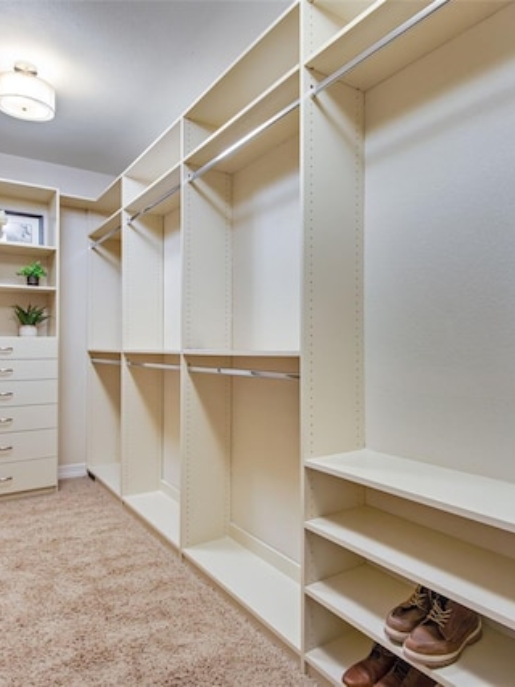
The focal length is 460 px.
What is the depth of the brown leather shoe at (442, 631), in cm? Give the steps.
Edge pixels: (464, 605), (423, 664)
Actual size across the view ≈ 17.8 cm
Size in pixels = sqrt((464 - 423)^2 + (664 - 605)^2) = 72 px
Depth = focal length * actual size / size in pixels = 460 * 17.8 / 72 = 113.7 cm
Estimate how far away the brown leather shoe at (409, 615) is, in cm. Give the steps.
Edge pixels: (430, 590), (387, 637)
Actual size across the view ≈ 17.0 cm
Size in pixels = sqrt((430 - 387)^2 + (637 - 590)^2) = 64 px
Depth = focal length * actual size / size in pixels = 460 * 17.0 / 64 = 122.2 cm
